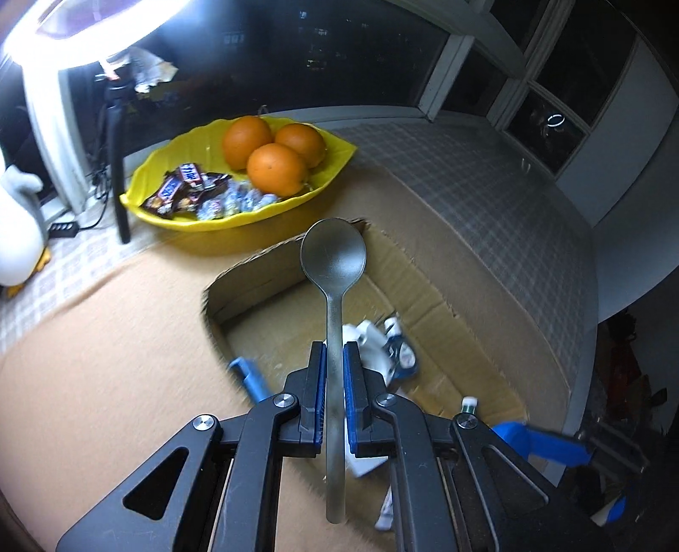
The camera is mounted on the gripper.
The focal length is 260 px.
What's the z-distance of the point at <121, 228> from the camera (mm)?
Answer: About 222 millimetres from the camera.
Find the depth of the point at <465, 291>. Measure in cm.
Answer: Roughly 31.1 centimetres.
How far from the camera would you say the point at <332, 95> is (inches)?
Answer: Depth: 18.4 inches.
